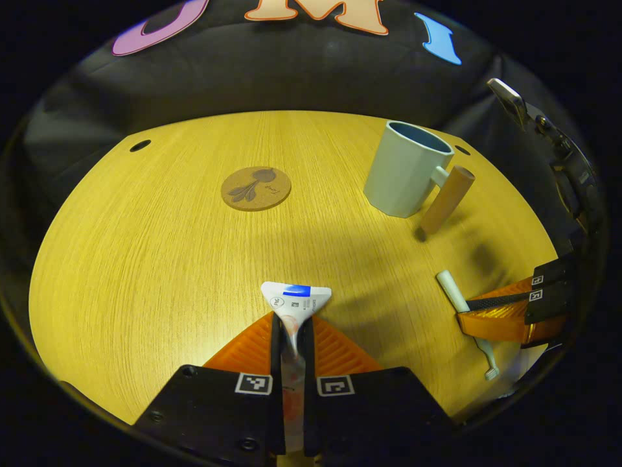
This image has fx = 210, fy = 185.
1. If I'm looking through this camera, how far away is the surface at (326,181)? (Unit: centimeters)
25.7
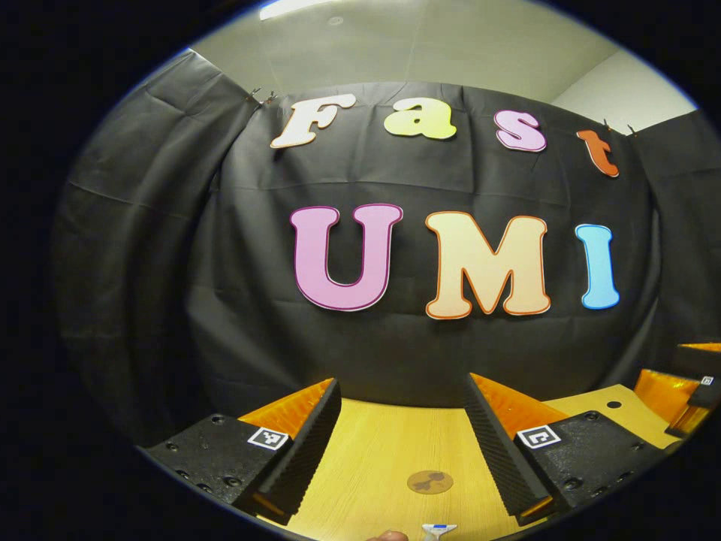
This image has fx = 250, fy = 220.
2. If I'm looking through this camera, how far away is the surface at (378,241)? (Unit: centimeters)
58.7
